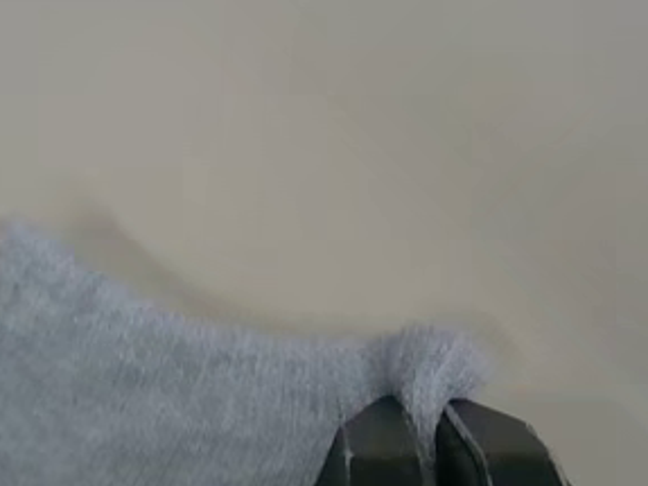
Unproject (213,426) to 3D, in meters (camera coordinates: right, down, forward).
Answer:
(-0.012, 0.020, 0.095)

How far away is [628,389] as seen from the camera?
10.0cm

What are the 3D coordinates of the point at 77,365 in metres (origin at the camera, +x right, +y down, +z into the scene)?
(-0.028, 0.014, 0.099)

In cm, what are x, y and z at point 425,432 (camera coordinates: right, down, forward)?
(1.0, 1.9, 8.6)

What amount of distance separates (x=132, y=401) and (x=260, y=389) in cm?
1.4

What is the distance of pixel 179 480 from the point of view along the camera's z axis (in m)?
0.092

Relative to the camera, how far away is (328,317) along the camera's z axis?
104mm

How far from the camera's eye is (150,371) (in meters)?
0.099

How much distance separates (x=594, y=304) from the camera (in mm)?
105

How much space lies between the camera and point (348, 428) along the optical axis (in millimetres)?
81

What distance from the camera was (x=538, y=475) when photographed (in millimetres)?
72

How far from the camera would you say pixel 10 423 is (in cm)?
9.6

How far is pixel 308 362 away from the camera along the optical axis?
0.099 meters
